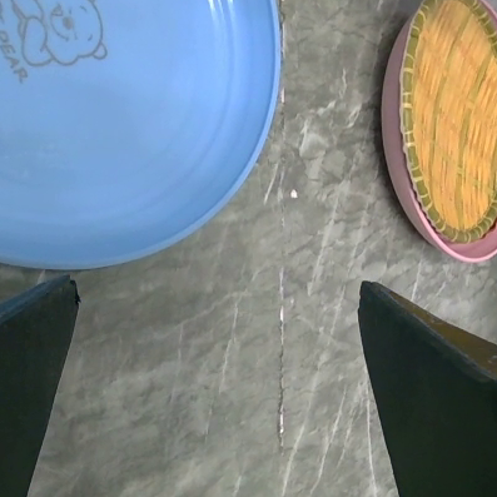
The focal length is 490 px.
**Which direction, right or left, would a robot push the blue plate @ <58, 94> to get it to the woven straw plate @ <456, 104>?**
right

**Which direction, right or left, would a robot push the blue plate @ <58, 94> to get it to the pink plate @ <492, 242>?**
right

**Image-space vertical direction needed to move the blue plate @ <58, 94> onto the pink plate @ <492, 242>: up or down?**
down

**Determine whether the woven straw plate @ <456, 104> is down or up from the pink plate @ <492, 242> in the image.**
up

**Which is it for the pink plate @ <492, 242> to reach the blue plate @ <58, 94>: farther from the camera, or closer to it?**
closer

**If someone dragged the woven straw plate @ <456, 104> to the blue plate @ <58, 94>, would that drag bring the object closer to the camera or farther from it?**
closer

